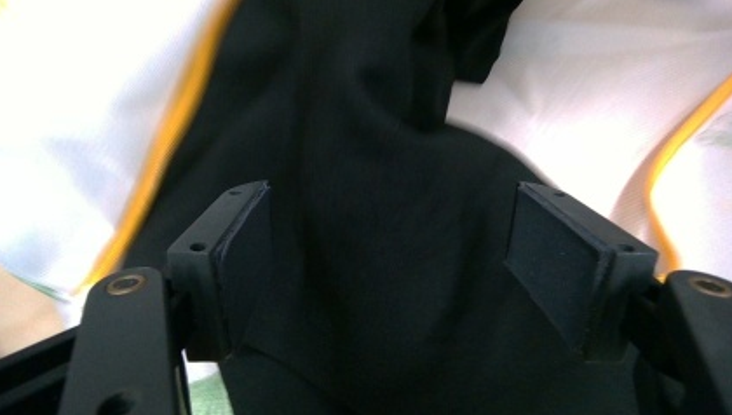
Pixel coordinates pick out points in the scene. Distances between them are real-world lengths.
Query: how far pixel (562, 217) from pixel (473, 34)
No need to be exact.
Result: My estimate is 15 cm.
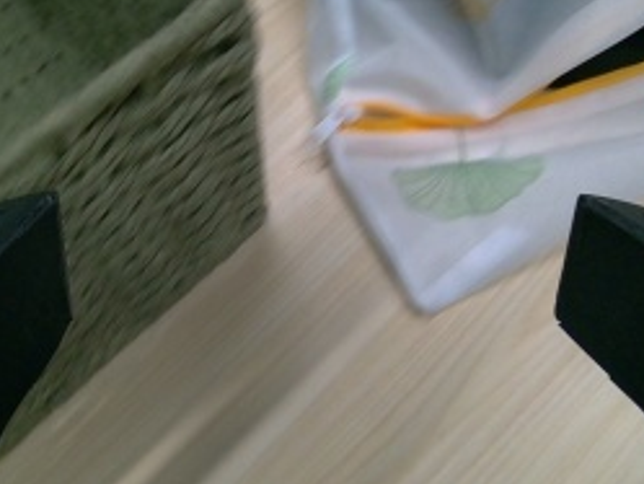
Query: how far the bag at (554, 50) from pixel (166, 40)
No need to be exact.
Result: My estimate is 19 cm.
